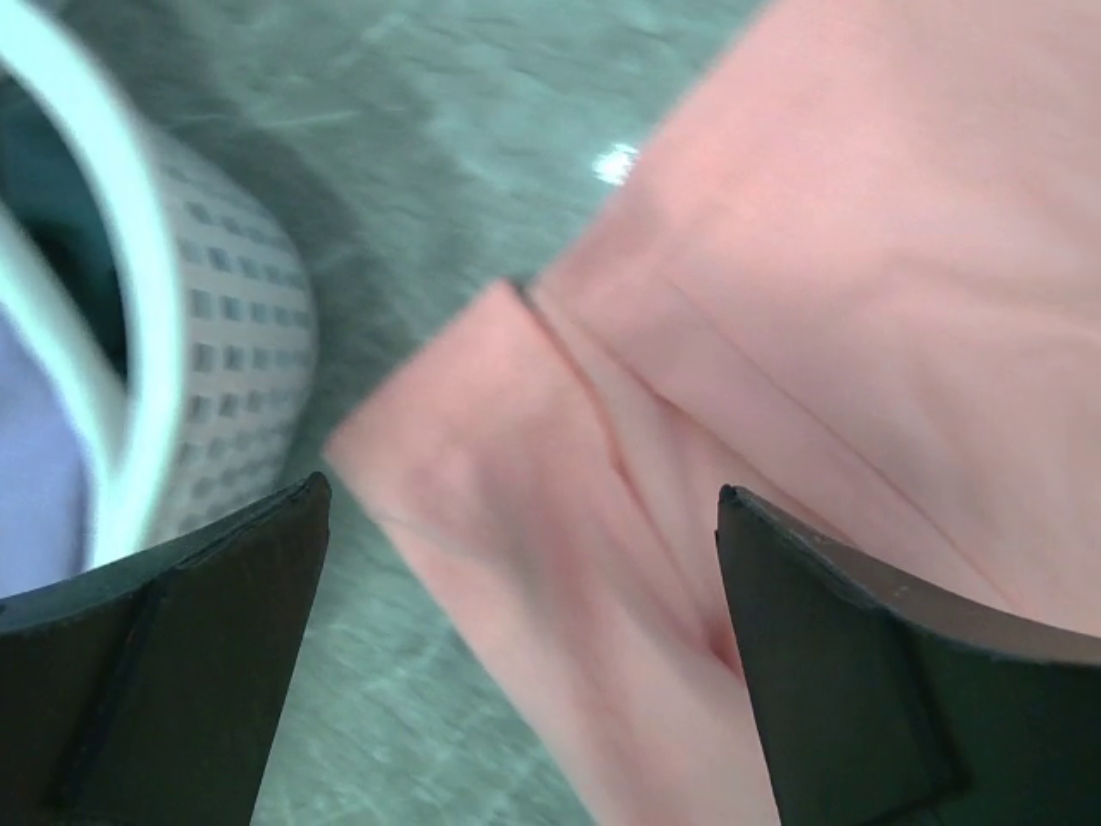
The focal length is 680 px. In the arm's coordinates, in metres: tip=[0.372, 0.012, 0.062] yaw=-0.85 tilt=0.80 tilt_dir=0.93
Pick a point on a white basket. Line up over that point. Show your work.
White basket: at (227, 417)
Spot straight below the gripper: (563, 460)
Error right in the image: about -0.074 m
Error up in the image: about 0.014 m
Image right, in the arm's axes = (cos(yaw), sin(yaw)) = (cos(-0.85), sin(-0.85)) = (0.660, -0.751)
Image up, in the arm's axes = (-sin(yaw), cos(yaw)) = (0.751, 0.660)
Move = error right * image right + error up * image up = -0.074 * (0.660, -0.751) + 0.014 * (0.751, 0.660) = (-0.038, 0.065) m
New position = tip + move = (0.372, 0.012) + (-0.038, 0.065) = (0.334, 0.077) m
Length of the move = sqrt((-0.038)^2 + 0.065^2) = 0.075 m
Lined up before moving (within 0.02 m)? 0.075 >= 0.02, so no
